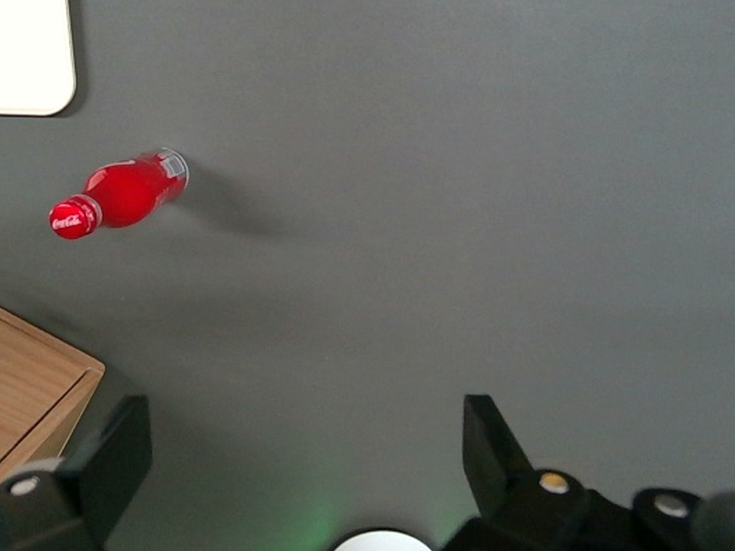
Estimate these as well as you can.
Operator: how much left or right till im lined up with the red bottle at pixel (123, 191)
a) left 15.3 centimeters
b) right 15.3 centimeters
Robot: a
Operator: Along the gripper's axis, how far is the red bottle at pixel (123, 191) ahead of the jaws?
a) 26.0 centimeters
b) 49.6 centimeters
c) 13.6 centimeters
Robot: a
